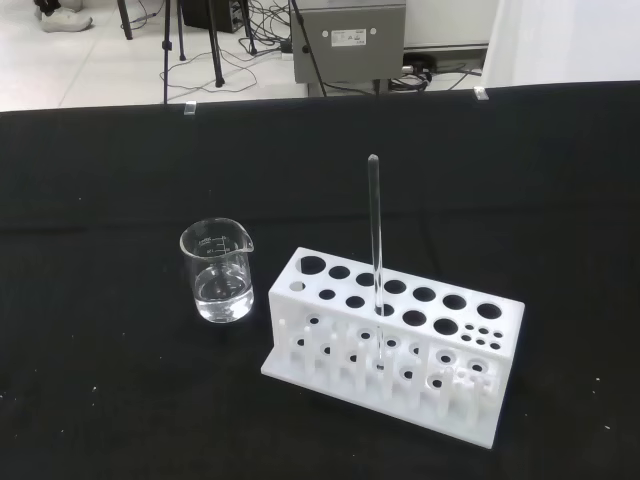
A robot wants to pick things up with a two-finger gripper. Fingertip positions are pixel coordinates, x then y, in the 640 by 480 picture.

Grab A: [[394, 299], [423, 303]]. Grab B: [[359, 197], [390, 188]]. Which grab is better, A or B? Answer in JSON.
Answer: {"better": "B", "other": "too_narrow"}

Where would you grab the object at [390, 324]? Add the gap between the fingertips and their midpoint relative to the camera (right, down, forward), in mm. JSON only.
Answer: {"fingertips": [[349, 190], [396, 188]], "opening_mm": 37, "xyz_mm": [39, -41, 479]}

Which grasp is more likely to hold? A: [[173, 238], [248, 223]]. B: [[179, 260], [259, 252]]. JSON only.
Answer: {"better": "B", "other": "slips"}

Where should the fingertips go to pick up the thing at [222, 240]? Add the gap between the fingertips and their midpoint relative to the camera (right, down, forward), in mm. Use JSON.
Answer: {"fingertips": [[175, 265], [260, 249]], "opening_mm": 90, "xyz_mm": [-110, 18, 648]}

